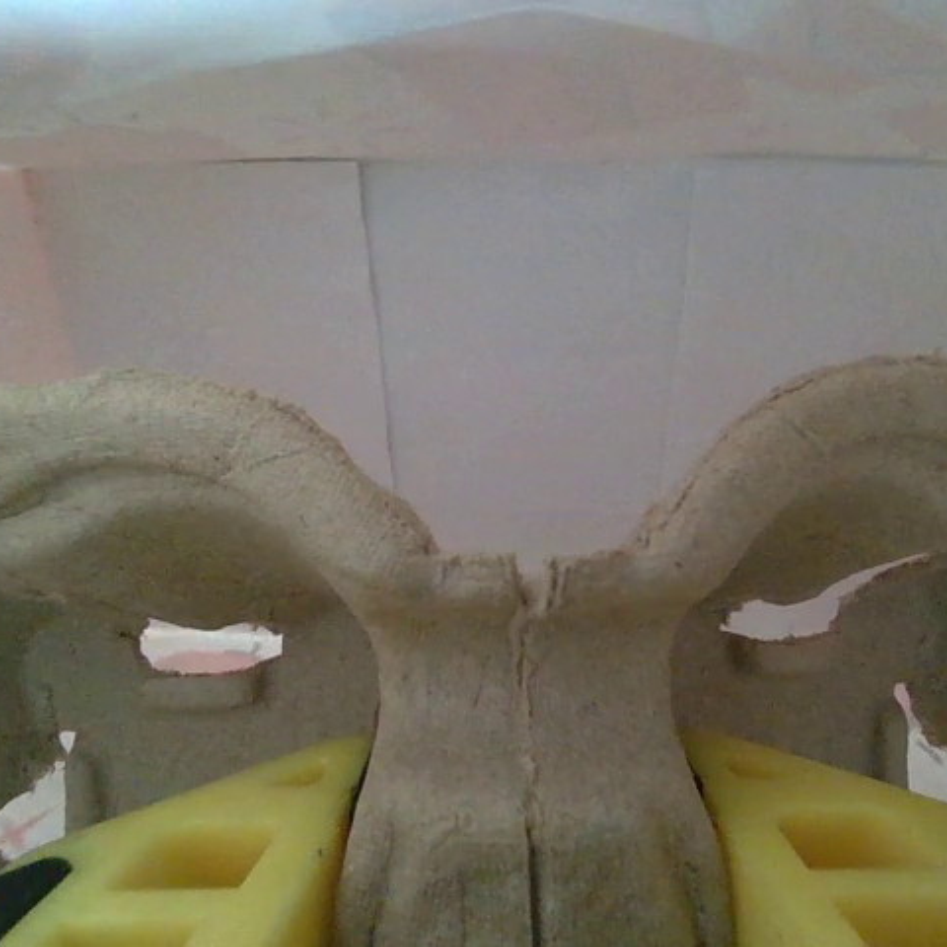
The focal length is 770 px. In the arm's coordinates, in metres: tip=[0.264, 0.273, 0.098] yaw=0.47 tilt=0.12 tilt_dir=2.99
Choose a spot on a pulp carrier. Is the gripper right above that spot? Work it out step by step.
Pulp carrier: pixel (176, 474)
Spot straight below the gripper: (557, 487)
Gap right in the image: about -0.032 m
Gap up in the image: about 0.041 m
Image right, in the arm's axes = (cos(yaw), sin(yaw)) = (cos(0.47), sin(0.47)) = (0.892, 0.453)
Image up, in the arm's axes = (-sin(yaw), cos(yaw)) = (-0.453, 0.892)
Move = gap right * image right + gap up * image up = -0.032 * (0.892, 0.453) + 0.041 * (-0.453, 0.892) = (-0.047, 0.022) m
Target = tip + move = (0.264, 0.273) + (-0.047, 0.022) = (0.217, 0.295) m
Distance to move = sqrt((-0.047)^2 + 0.022^2) = 0.052 m
Lined up (within 0.02 m)? 0.052 >= 0.02, so no
